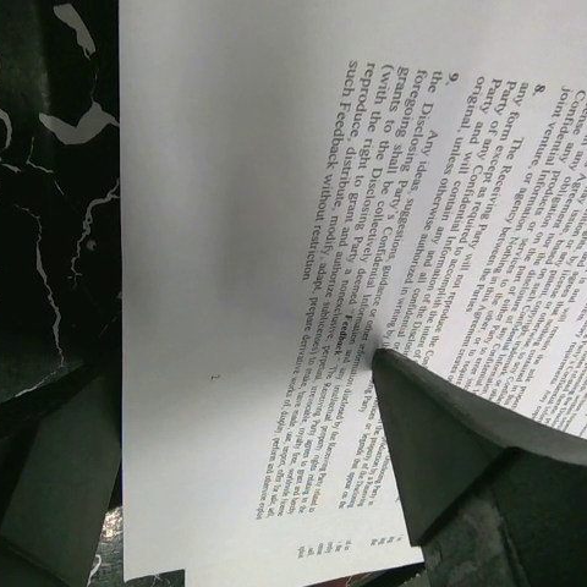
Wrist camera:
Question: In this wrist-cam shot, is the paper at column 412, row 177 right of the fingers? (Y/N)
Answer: Y.

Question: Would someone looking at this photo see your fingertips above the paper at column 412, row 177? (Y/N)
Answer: N.

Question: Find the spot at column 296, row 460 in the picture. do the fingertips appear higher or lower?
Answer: Higher.

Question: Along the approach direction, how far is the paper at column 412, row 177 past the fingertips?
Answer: 0.8 inches.

